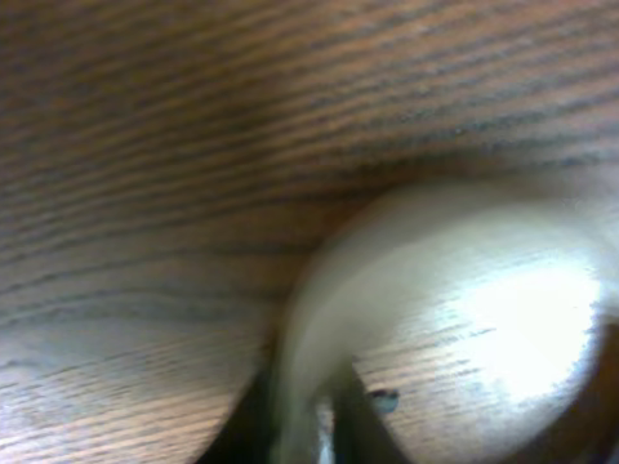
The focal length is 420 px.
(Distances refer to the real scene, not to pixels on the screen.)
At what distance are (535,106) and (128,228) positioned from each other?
8.2cm

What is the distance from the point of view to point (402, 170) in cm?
8.0

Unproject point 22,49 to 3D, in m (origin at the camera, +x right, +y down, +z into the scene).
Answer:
(-0.051, -0.033, 0.074)

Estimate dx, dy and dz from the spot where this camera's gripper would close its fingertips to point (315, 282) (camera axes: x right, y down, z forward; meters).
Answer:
(0.002, -0.024, -0.007)

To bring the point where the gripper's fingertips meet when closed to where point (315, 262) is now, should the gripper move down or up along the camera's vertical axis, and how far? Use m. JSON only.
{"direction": "up", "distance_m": 0.028}

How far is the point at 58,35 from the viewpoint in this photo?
0.073 m

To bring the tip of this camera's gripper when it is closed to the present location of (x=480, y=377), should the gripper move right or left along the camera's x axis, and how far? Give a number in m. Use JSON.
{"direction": "right", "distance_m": 0.039}

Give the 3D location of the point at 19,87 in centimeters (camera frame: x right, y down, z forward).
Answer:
(-5.3, -2.7, 7.6)

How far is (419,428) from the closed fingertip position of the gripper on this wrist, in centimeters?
3.0

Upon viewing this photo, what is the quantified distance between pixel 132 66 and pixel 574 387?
0.374 feet

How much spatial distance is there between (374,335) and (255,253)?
31mm

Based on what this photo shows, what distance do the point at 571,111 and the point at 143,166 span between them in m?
0.081

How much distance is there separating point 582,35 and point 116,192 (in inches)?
3.54

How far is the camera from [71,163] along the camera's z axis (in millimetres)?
81

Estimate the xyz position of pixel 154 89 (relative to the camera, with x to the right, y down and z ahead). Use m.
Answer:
(-0.028, -0.026, 0.076)

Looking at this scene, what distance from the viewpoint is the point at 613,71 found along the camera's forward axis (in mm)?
74

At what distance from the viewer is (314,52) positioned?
2.90 inches

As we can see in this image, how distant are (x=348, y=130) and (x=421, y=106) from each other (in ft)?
0.045

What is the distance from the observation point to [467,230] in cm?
8.2

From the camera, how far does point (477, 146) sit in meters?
0.078

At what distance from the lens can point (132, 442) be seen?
105 millimetres

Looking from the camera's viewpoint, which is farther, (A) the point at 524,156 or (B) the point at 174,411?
(B) the point at 174,411

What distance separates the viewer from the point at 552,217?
8.1 cm

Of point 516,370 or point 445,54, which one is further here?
point 516,370
